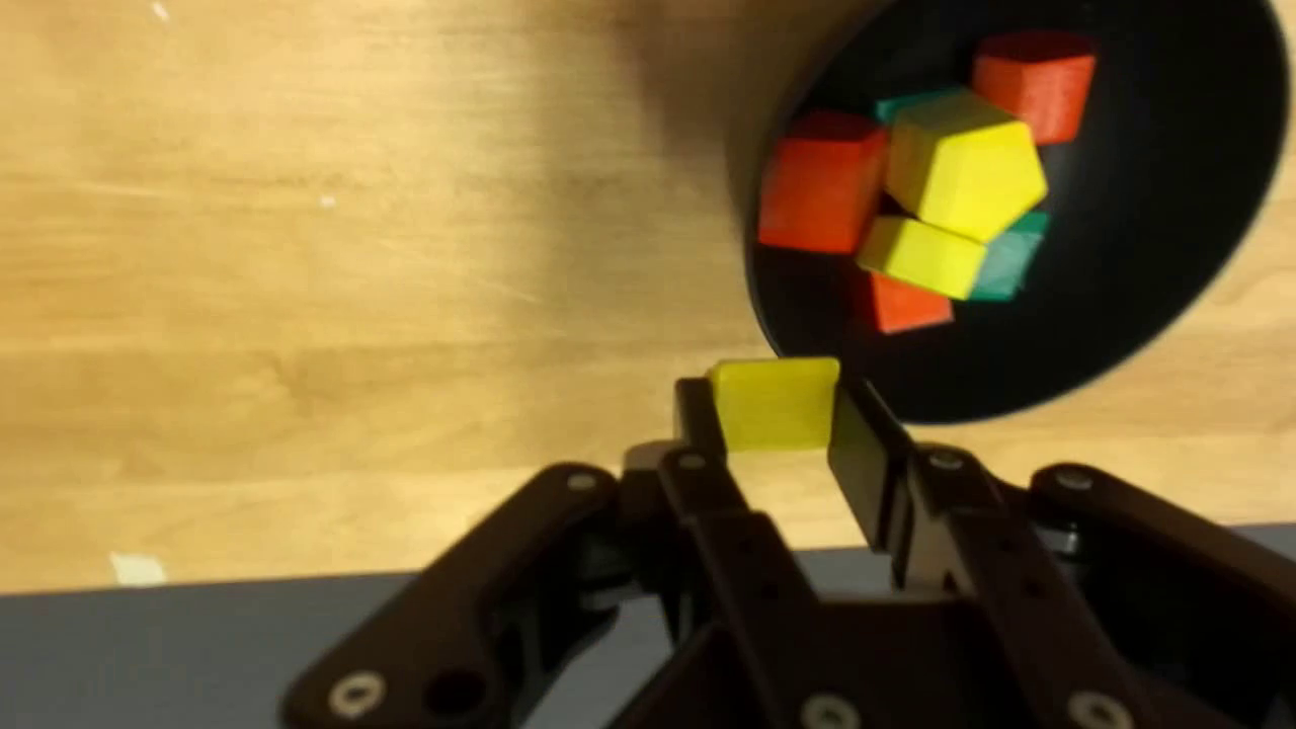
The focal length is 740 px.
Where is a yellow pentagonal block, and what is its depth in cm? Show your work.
Pixel: (965, 173)
Edges: (893, 126), (1033, 205)
Span in the image = √((1033 − 893)² + (205 − 126)²) = 161 px
Actual span ≈ 5.0 cm
Depth = focal length × actual span / span in the image = 740 × 5.0 / 161 = 23.0 cm
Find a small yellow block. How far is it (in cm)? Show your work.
Pixel: (776, 393)
Edges: (773, 359), (776, 448)
Span in the image = √((776 − 773)² + (448 − 359)²) = 89 px
Actual span ≈ 2.0 cm
Depth = focal length × actual span / span in the image = 740 × 2.0 / 89 = 16.6 cm
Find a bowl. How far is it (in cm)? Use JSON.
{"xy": [1162, 170], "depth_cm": 26.5}
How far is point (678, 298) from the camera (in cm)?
32.0
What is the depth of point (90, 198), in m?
0.27
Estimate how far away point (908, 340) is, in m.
0.31
